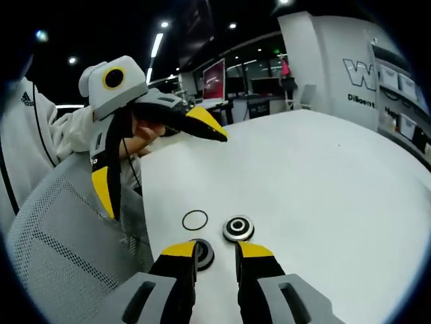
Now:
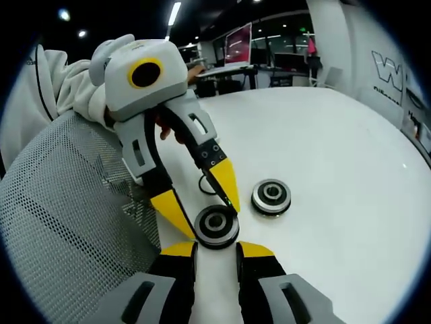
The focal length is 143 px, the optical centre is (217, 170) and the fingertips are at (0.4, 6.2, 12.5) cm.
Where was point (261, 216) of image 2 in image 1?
[232, 244]
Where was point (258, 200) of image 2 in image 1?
[227, 234]
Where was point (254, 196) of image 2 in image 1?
[224, 230]
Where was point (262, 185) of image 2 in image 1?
[230, 221]
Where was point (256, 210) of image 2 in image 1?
[227, 240]
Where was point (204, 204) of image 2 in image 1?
[187, 237]
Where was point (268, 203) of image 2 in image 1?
[235, 234]
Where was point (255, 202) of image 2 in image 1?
[225, 235]
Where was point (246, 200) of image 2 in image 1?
[219, 232]
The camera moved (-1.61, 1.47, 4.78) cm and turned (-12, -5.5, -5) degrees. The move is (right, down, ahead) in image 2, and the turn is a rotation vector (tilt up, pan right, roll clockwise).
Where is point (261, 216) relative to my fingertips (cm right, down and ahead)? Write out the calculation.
In image 1: (232, 244)
Lens distortion: too large to triangulate
Depth ≈ 14.0 cm
Right of the camera ≈ 4.6 cm
Down from the camera ≈ 4.8 cm
From the fingertips = (right, down, depth) − fingertips = (4.6, 4.8, 14.0) − (0.4, 6.2, 12.5) = (4.2, -1.4, 1.5) cm
If I closed now, would that point be between the fingertips? maybe
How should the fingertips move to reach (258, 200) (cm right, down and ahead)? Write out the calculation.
In image 1: (227, 234)
Lens distortion: too large to triangulate
Depth ≈ 13.5 cm
Right of the camera ≈ 4.0 cm
Down from the camera ≈ 3.0 cm
From the fingertips = (right, down, depth) − fingertips = (4.0, 3.0, 13.5) − (0.4, 6.2, 12.5) = (3.6, -3.2, 1.0) cm
If I closed now, would that point be between the fingertips? no
